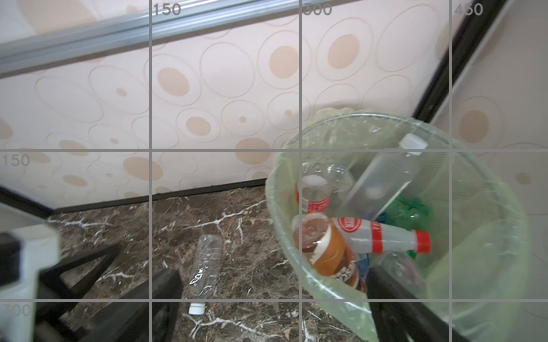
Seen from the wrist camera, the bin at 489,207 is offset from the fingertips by 238 millimetres right.
